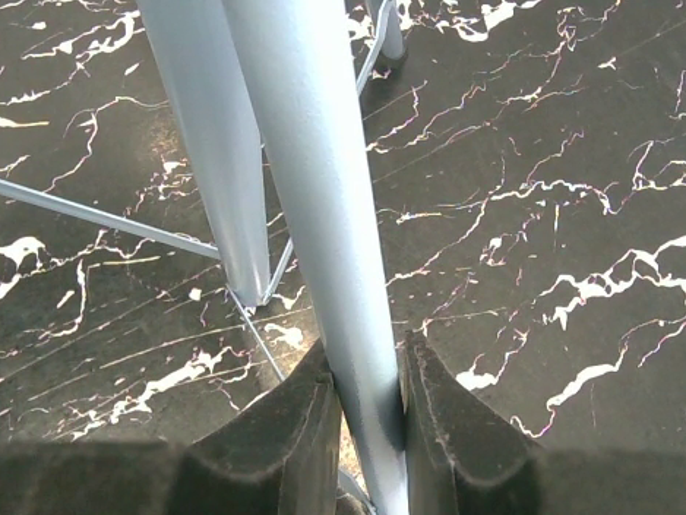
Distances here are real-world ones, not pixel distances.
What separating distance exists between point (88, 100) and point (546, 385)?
30.7 centimetres

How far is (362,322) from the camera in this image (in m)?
0.097

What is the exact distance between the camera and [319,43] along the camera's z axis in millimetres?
66

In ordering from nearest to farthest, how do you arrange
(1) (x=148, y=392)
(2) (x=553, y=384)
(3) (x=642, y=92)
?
(1) (x=148, y=392) < (2) (x=553, y=384) < (3) (x=642, y=92)

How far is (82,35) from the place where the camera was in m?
0.351

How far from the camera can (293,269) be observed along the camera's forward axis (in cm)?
32.1

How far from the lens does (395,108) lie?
35.8cm

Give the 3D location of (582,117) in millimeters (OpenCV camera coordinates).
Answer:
(159, -92, 371)

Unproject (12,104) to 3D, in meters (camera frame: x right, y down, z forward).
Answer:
(-0.185, -0.085, 0.333)

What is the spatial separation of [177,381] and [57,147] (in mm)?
148

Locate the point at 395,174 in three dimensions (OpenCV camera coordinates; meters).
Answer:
(0.032, -0.049, 0.344)

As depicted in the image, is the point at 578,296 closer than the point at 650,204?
Yes

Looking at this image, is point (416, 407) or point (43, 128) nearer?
point (416, 407)

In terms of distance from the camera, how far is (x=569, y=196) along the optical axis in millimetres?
352

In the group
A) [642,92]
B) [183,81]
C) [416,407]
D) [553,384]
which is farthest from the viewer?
[642,92]

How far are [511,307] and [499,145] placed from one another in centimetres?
10.5

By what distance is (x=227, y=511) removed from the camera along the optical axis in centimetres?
4.3

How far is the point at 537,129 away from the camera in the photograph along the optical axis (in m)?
0.365

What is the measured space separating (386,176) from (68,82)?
0.191 m

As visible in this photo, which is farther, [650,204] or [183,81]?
[650,204]

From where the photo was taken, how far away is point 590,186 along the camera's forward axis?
0.356m

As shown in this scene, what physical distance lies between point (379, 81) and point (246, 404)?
0.691 ft

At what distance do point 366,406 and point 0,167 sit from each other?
0.292 m
